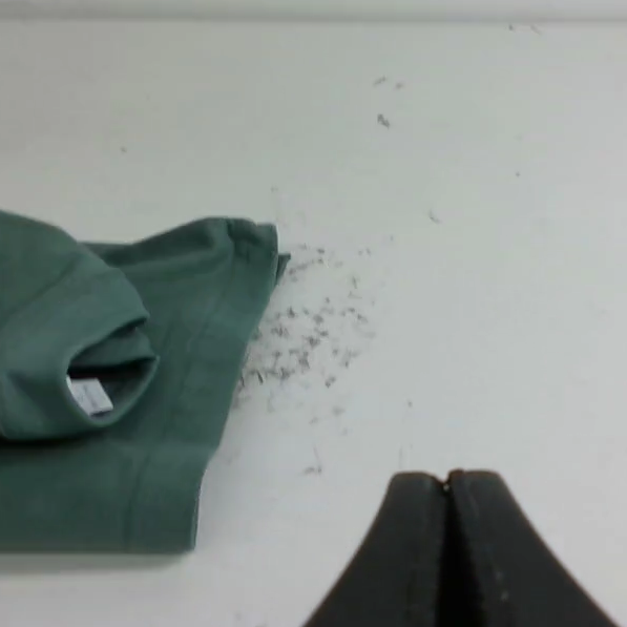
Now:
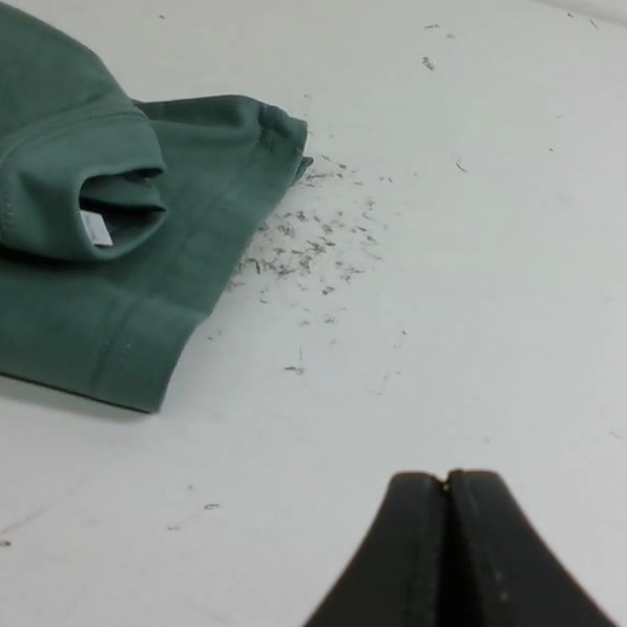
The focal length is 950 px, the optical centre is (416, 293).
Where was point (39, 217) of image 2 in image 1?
[36, 407]
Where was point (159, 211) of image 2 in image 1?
[150, 361]
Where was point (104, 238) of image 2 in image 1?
[104, 403]
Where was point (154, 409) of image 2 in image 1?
[188, 548]
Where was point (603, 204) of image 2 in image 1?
[577, 215]
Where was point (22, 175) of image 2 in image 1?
[11, 374]
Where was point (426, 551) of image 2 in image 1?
on the gripper
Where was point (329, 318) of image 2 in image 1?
[335, 410]
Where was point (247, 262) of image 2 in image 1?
[248, 374]
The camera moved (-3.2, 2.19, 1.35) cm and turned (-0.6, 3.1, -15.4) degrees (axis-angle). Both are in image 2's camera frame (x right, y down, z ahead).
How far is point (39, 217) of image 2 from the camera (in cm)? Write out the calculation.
Same point in image 1: (36, 407)
Lens distortion: small
Corrected for the turn = (36, 407) rotated by (0.6, -3.1, 15.4) degrees = (-40, 285)
Disparity in x = -40 − 39 = -79 px
Pixels from centre = -40 − 416 = -456 px
Depth = (focal length × move right − pixels from centre × move ahead) / disparity = (950 × (-3.2) − (-456) × 1.35) / (-79) = (-3040 − (-615.6)) / (-79) = -2424.4 / (-79) = 30.7 cm
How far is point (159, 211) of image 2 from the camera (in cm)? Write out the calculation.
Same point in image 1: (150, 361)
Lens distortion: small
Corrected for the turn = (150, 361) rotated by (0.6, -3.1, 15.4) degrees = (87, 271)
Disparity in x = 87 − 159 = -72 px
Pixels from centre = 87 − 416 = -329 px
Depth = (focal length × move right − pixels from centre × move ahead) / disparity = (950 × (-3.2) − (-329) × 1.35) / (-72) = (-3040 − (-444.15)) / (-72) = -2595.85 / (-72) = 36.1 cm
